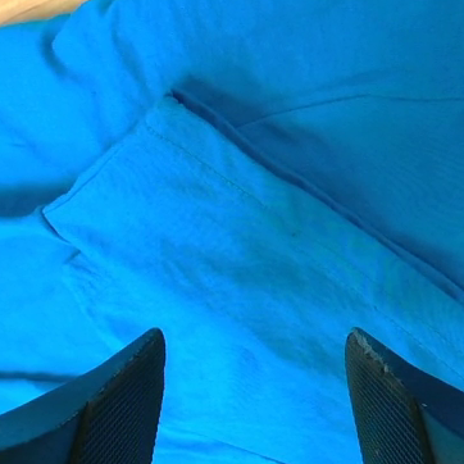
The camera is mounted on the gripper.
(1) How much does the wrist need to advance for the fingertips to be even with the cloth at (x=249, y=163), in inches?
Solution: about 1.8 inches
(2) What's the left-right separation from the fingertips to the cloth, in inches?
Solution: 0.1 inches left
